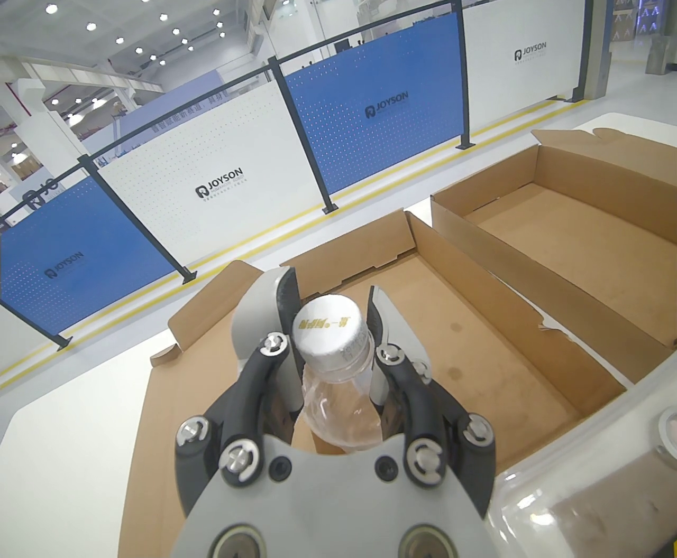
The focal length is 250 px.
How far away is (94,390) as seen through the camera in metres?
0.425

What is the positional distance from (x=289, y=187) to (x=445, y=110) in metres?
1.530

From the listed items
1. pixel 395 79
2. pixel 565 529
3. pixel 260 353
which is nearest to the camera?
pixel 260 353

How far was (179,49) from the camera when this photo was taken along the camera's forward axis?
2.498 m

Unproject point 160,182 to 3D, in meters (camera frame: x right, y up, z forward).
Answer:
(-1.313, 0.815, 1.860)

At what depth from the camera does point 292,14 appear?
2.214m

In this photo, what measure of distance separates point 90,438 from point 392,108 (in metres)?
2.540

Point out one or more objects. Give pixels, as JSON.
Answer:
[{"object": "clear plastic bottle", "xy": [339, 379]}]

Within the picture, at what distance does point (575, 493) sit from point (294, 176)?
2.324m

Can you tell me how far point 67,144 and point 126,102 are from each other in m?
0.732

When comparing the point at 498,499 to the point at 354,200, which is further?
the point at 354,200

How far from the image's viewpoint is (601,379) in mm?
172

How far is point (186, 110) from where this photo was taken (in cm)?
177.9

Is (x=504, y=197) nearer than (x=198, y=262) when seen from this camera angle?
Yes

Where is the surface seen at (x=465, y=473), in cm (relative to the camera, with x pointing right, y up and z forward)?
(3.4, -4.7, 6.2)

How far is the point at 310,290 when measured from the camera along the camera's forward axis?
0.390 metres

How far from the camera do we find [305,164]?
6.897 feet

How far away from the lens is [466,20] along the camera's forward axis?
1.752 m
